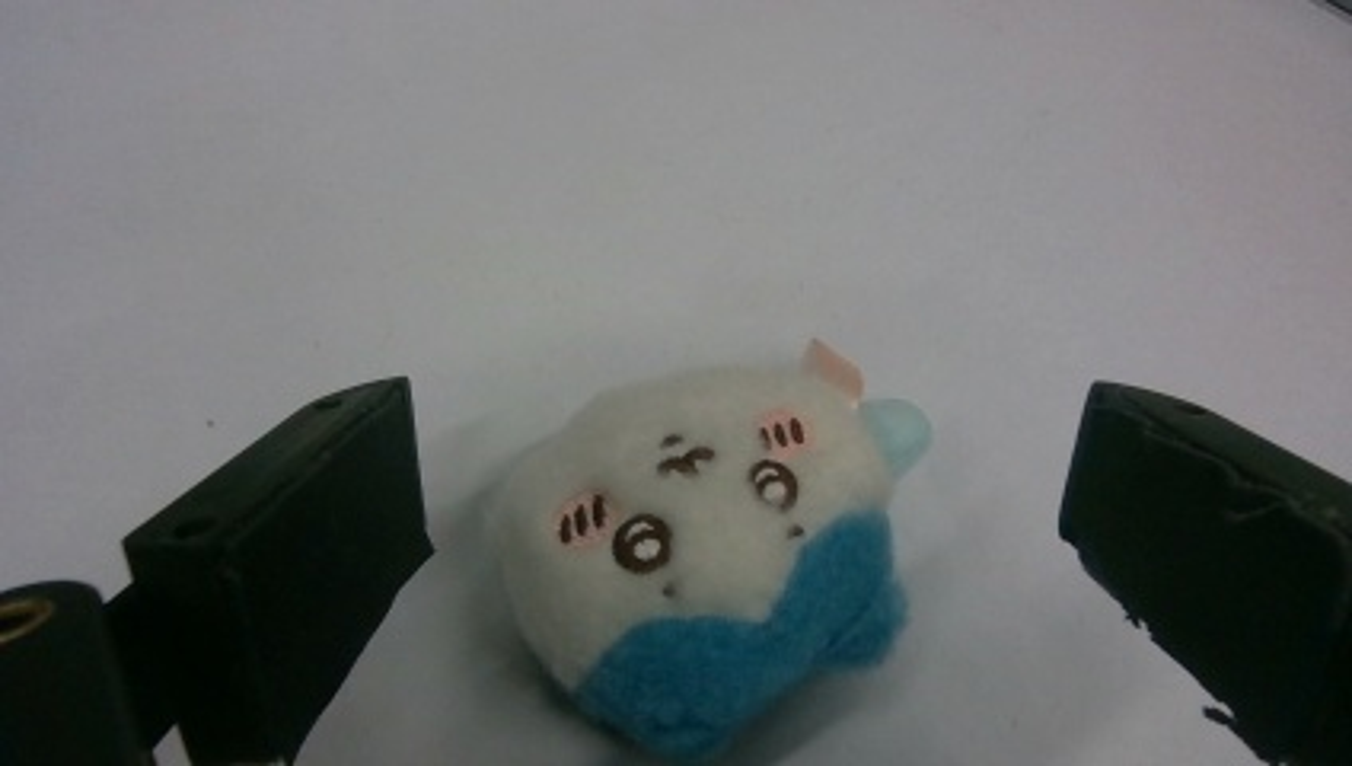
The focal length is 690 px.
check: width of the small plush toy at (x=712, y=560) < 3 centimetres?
No

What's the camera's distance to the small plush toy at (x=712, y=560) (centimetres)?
About 9.7 centimetres

